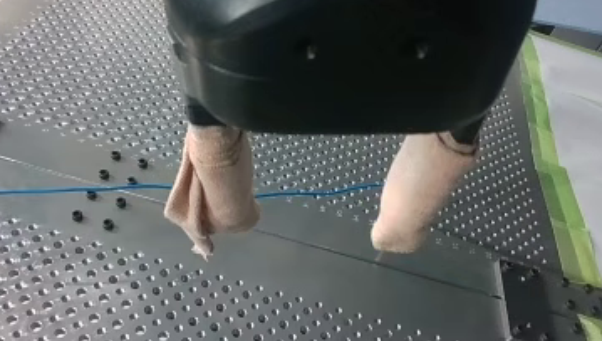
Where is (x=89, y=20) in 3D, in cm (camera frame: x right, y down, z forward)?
(-29.9, -21.1, 72.3)

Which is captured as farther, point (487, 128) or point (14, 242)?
point (487, 128)

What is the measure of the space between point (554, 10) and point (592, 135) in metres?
0.382

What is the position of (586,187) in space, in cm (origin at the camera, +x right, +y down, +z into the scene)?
(40.6, 2.4, 73.5)

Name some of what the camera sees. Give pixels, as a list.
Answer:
- blue cable [57, 192]

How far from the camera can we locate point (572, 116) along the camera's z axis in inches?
34.03

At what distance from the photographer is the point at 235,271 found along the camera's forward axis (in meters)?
0.494

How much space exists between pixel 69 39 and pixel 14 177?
0.834ft

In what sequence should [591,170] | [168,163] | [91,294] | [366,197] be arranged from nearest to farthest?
[91,294], [168,163], [366,197], [591,170]

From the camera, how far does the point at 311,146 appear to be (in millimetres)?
651

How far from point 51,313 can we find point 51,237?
79 millimetres

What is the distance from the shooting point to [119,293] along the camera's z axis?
17.83 inches

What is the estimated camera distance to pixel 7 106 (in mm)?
573

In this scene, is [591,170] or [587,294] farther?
[591,170]

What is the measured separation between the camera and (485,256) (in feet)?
1.936

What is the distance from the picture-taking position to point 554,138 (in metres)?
0.801

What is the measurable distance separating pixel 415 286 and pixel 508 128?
371 millimetres

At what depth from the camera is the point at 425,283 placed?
0.541 metres
